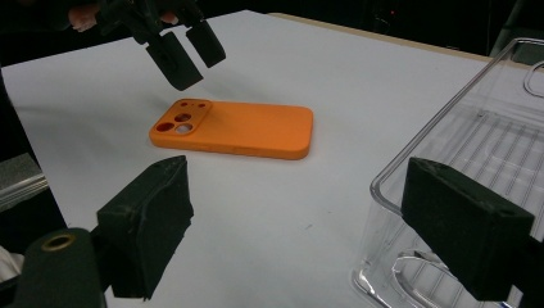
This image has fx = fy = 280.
Input: Would the spot at (422, 281) be farther from the viewpoint than the case at (238, 128)?
Output: No.
Input: Which is further into the scene, the spot at (121, 279) or the spot at (276, 126)? Reply in plain English.
Output: The spot at (276, 126), I'd say.
Input: Tell which is farther away: the spot at (406, 78) or the spot at (199, 136). Reply in plain English.
Output: The spot at (406, 78) is the farther one.
